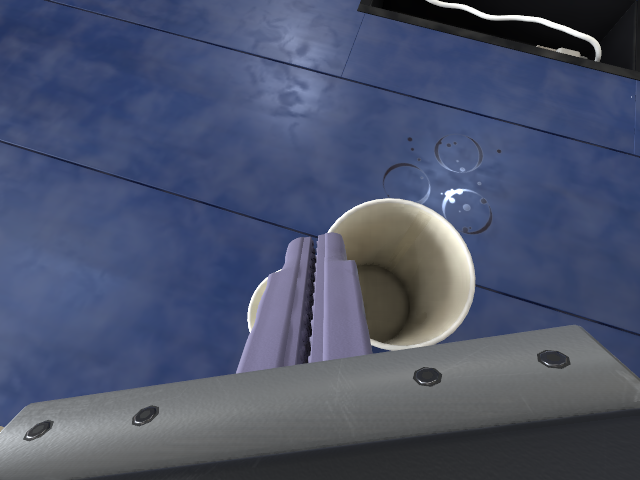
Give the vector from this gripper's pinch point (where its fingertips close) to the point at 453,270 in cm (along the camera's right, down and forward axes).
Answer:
(7.1, 0.7, 1.7)

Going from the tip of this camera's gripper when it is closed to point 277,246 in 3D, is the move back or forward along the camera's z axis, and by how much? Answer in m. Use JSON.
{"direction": "forward", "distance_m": 0.219}

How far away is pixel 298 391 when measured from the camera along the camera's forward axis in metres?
0.068

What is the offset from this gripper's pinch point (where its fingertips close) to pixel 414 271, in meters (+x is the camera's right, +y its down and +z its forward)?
(0.060, 0.011, 0.059)

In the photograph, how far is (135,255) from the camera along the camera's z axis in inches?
15.68

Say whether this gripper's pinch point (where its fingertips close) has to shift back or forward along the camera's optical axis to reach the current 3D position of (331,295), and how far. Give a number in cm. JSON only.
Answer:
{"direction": "back", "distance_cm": 6.5}

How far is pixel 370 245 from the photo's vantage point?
0.242 meters

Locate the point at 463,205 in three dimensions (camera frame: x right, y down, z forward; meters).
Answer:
(0.158, -0.038, 0.425)

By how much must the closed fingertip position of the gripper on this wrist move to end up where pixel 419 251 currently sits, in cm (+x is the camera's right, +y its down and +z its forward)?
(5.9, -0.2, 4.2)

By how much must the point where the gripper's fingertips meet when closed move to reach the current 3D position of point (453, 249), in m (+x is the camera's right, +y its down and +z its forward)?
(0.069, -0.004, 0.014)

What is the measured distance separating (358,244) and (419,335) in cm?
6.4

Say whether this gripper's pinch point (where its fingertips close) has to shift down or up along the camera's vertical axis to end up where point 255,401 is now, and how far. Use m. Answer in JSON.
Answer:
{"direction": "down", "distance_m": 0.019}

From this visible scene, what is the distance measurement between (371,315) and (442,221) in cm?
9.0

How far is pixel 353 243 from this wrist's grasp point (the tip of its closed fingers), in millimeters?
50

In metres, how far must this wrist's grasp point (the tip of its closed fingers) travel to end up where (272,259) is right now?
0.220

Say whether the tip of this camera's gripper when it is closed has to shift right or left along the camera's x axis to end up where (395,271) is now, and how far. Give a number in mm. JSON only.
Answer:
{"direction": "right", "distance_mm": 52}

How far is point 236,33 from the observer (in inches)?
19.99

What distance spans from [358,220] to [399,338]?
8.0cm

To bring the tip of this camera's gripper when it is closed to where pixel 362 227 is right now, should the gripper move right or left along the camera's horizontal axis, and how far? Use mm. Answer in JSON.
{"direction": "right", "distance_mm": 24}

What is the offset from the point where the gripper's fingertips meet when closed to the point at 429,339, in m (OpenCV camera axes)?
(0.051, 0.037, -0.007)
